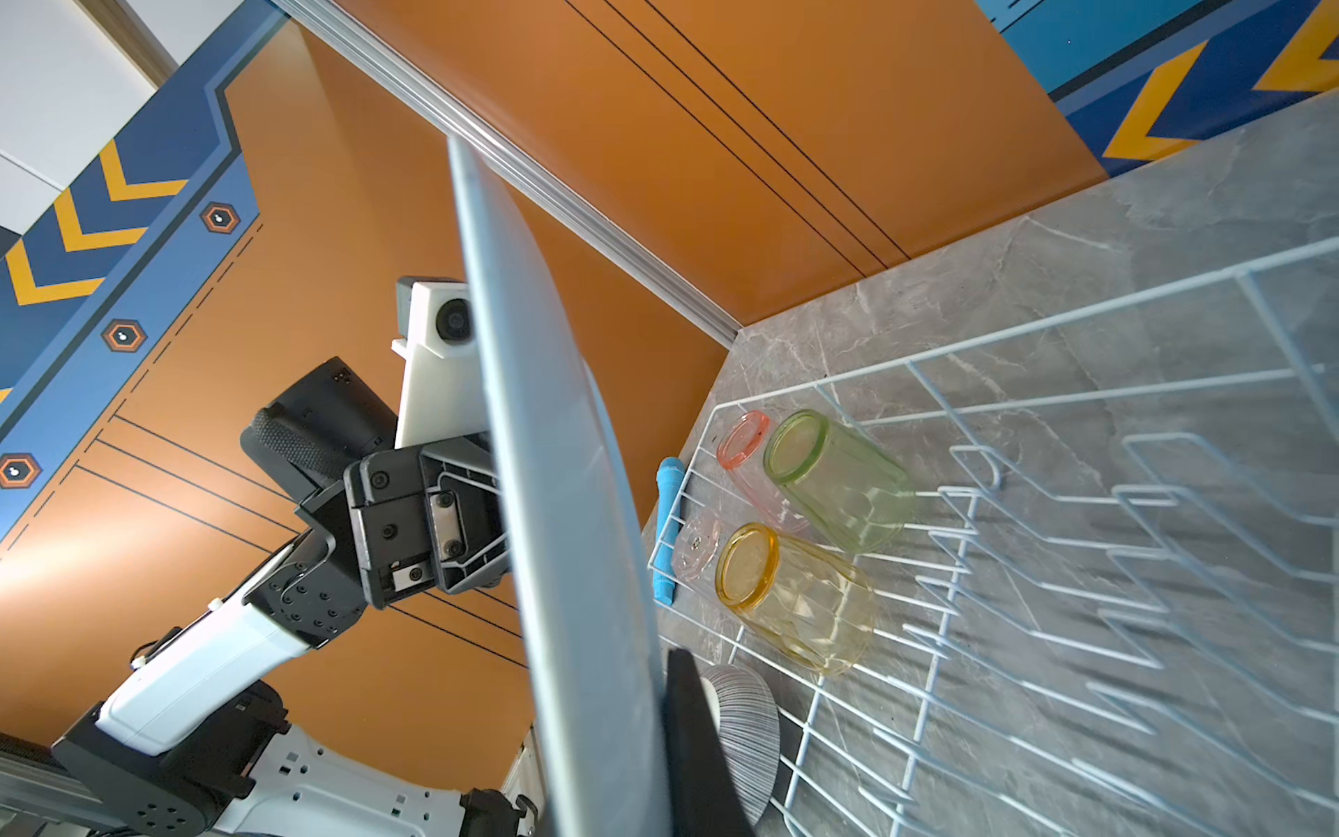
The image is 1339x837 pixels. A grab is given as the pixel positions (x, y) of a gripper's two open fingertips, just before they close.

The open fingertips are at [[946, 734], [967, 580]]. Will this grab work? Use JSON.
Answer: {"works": false, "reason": "off_balance"}

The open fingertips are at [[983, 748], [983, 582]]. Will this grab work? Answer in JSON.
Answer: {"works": false, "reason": "misses"}

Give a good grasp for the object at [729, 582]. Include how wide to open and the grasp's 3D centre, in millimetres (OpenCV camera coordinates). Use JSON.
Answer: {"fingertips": [[773, 654], [807, 525]], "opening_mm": 90, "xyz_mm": [98, 122, 337]}

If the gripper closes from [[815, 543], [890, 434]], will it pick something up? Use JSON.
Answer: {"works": false, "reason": "slips"}

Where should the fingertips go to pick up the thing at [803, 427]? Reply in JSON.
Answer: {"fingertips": [[790, 518], [858, 419]]}

